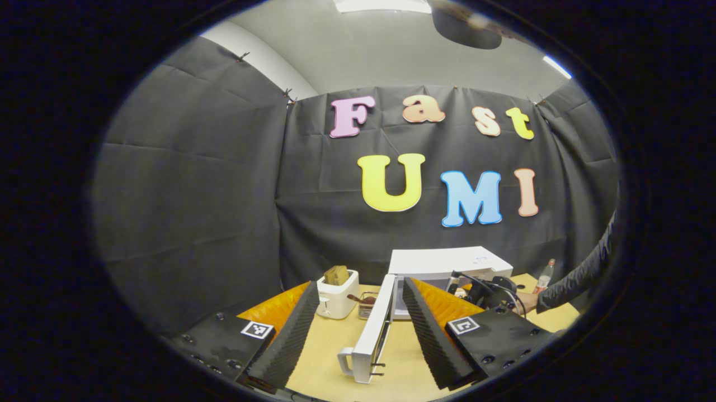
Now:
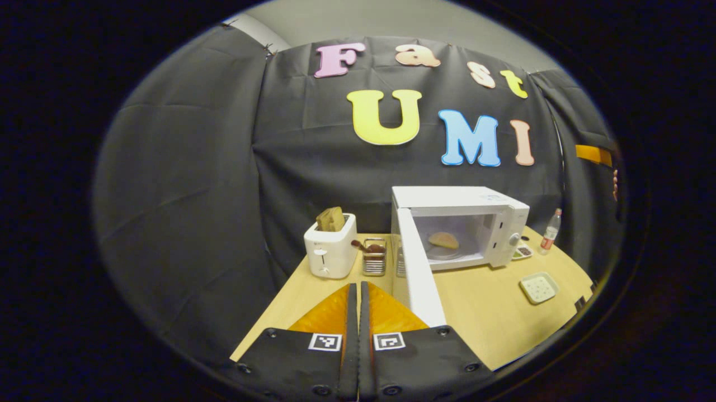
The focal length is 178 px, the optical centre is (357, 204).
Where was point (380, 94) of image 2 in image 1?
[387, 159]
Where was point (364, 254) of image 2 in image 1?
[360, 304]
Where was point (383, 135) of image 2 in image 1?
[388, 202]
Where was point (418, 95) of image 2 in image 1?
[422, 158]
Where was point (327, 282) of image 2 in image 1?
[327, 320]
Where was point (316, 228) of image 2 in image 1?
[323, 281]
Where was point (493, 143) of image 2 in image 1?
[494, 199]
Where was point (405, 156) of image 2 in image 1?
[409, 219]
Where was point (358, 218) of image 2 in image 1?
[362, 273]
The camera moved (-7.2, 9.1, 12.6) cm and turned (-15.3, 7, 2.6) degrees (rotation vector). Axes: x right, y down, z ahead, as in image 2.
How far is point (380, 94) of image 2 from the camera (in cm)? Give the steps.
Same point in image 1: (387, 159)
Lens distortion: too large to triangulate
Depth ≈ 69.0 cm
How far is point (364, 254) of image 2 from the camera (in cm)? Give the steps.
Same point in image 1: (360, 304)
Lens distortion: too large to triangulate
Depth ≈ 53.7 cm
